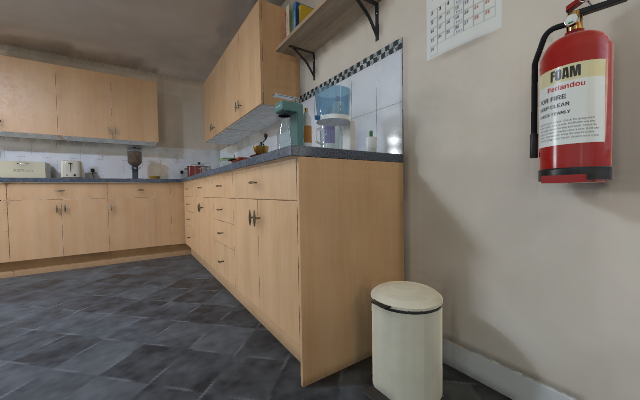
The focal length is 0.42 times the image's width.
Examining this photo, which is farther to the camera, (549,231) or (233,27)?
(233,27)

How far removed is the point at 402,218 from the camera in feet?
4.455

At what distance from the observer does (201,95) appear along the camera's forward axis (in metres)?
3.942

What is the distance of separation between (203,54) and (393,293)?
3.329m

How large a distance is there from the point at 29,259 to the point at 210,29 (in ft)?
8.943

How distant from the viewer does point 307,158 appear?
1.055m

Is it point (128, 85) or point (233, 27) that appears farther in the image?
point (128, 85)

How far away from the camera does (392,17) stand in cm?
138.3

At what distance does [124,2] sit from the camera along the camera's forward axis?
228.4 cm

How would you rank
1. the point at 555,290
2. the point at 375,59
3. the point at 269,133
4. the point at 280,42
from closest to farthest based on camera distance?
the point at 555,290 → the point at 375,59 → the point at 280,42 → the point at 269,133

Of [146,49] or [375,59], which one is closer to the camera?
[375,59]

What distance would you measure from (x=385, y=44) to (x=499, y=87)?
0.656 m

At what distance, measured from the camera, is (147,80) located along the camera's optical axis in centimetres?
358.2

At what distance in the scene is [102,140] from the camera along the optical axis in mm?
3197

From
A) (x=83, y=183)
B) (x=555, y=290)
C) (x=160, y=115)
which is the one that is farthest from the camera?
(x=160, y=115)

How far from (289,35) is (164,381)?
1.912 metres

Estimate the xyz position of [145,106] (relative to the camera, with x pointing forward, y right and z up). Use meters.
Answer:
(3.303, -2.050, 1.099)

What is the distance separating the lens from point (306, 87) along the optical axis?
2068 mm

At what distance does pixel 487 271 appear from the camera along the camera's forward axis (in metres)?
1.049

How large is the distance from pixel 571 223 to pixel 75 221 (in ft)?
12.175

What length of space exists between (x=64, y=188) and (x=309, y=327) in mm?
3003

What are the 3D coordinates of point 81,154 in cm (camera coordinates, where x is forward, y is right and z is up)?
(322.9, -273.9, 52.3)

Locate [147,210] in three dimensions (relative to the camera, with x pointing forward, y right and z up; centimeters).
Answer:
(310.9, -190.8, -11.6)
